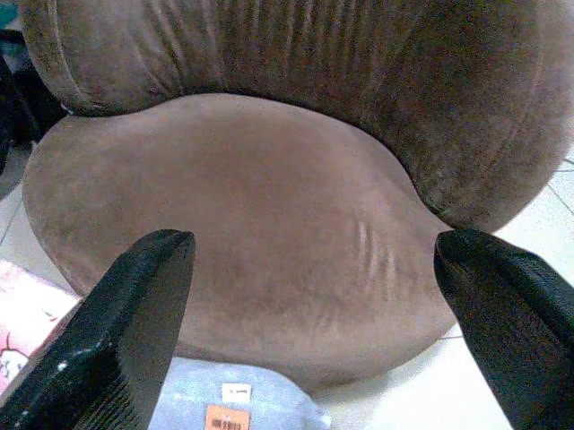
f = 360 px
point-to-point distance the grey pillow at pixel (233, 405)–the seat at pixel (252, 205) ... 25.7 centimeters
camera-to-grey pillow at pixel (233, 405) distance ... 36.6 centimeters
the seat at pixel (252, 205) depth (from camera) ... 52.4 centimeters
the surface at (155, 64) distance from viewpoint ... 67.7 centimeters
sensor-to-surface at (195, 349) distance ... 43.6 centimeters
